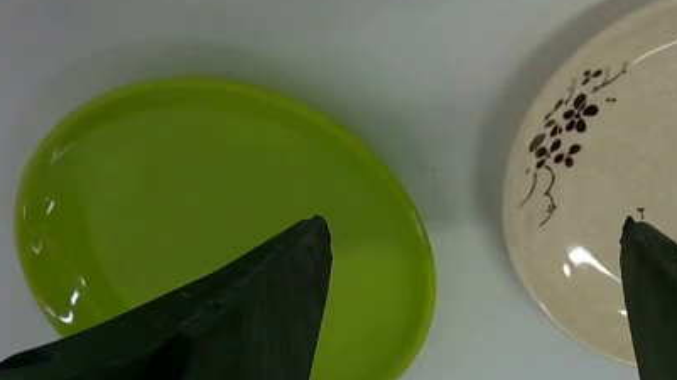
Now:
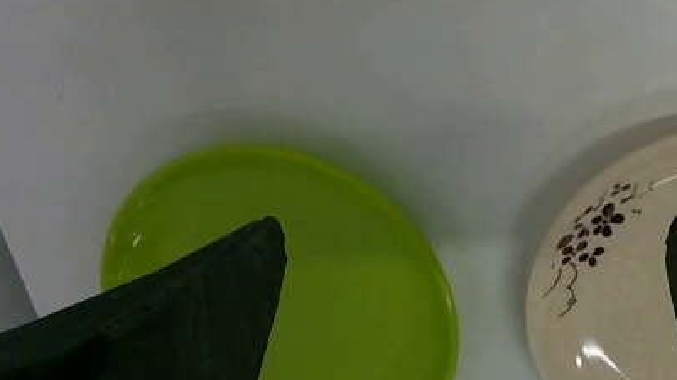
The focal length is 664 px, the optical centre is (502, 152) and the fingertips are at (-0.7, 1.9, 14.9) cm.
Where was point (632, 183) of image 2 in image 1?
[603, 67]
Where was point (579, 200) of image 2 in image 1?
[548, 93]
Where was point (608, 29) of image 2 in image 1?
out of view
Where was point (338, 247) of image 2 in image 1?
[286, 182]
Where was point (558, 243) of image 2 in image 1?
[530, 144]
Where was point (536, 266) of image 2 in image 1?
[508, 173]
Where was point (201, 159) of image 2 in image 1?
[109, 102]
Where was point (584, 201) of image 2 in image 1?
[554, 95]
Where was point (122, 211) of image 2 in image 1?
[30, 175]
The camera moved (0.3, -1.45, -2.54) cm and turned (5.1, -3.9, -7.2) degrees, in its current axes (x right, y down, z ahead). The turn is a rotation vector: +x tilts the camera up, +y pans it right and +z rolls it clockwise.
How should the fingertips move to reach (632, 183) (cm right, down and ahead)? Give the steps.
In image 1: (603, 67)
Lens distortion: small
With the camera's turn undone = (603, 67) rotated by (-5.1, 3.9, 7.2) degrees = (655, 142)
Disparity in y = 142 - 183 = -41 px
Pixels from centre = 142 - 152 = -10 px
Depth = (focal length * move down - pixels from centre * move ahead) / disparity = (664 * (-1.45) - (-10) * (-2.54)) / (-41) = (-962.8 - 25.4) / (-41) = -988.2 / (-41) = 24.1 cm
Right of the camera = (x - centre x) * depth / focal length = (632 - 502) * 24.1 / 664 = 4.7 cm
Down from the camera = (y - centre y) * depth / focal length = (183 - 152) * 24.1 / 664 = 1.1 cm
From the fingertips = (right, down, depth) - fingertips = (4.7, 1.1, 24.1) - (-0.7, 1.9, 14.9) = (5.4, -0.8, 9.2) cm
Between the fingers? no
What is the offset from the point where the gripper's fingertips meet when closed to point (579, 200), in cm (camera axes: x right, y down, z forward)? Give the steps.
In image 1: (548, 93)
Lens distortion: small
With the camera's turn undone = (548, 93) rotated by (-5.1, 3.9, 7.2) degrees = (597, 161)
Disparity in y = 161 - 200 = -39 px
Pixels from centre = 161 - 152 = 9 px
Depth = (focal length * move down - pixels from centre * move ahead) / disparity = (664 * (-1.45) - 9 * (-2.54)) / (-39) = (-962.8 - (-22.86)) / (-39) = -939.94 / (-39) = 24.1 cm
Right of the camera = (x - centre x) * depth / focal length = (579 - 502) * 24.1 / 664 = 2.8 cm
Down from the camera = (y - centre y) * depth / focal length = (200 - 152) * 24.1 / 664 = 1.7 cm
From the fingertips = (right, down, depth) - fingertips = (2.8, 1.7, 24.1) - (-0.7, 1.9, 14.9) = (3.5, -0.2, 9.2) cm
Between the fingers? no
